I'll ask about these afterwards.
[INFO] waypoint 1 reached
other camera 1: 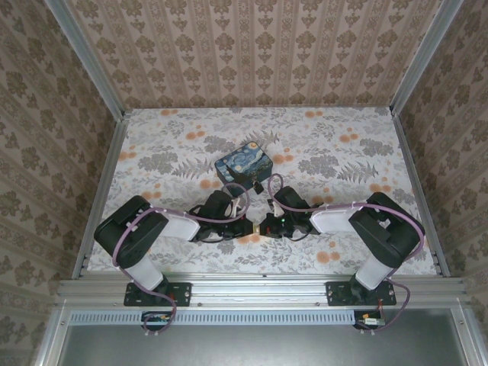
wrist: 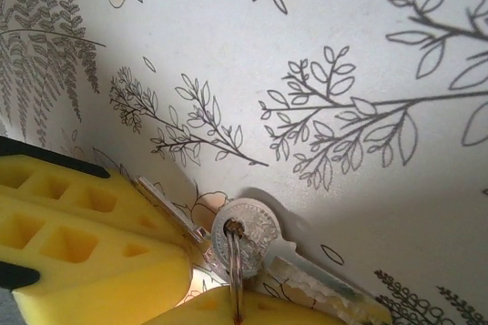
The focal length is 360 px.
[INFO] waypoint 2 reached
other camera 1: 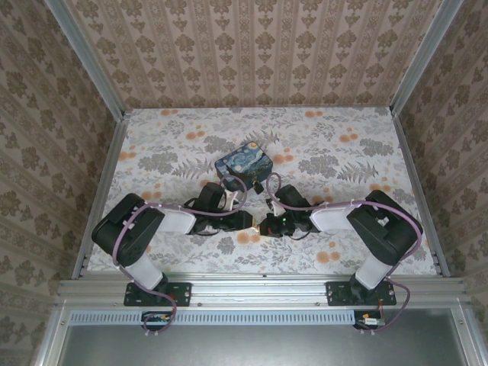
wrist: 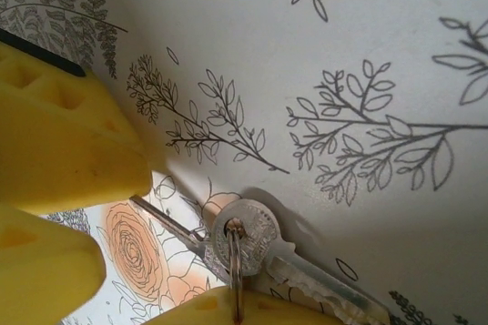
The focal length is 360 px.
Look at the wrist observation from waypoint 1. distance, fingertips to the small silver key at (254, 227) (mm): 26
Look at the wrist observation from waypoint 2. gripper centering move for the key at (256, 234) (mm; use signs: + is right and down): 4, -24
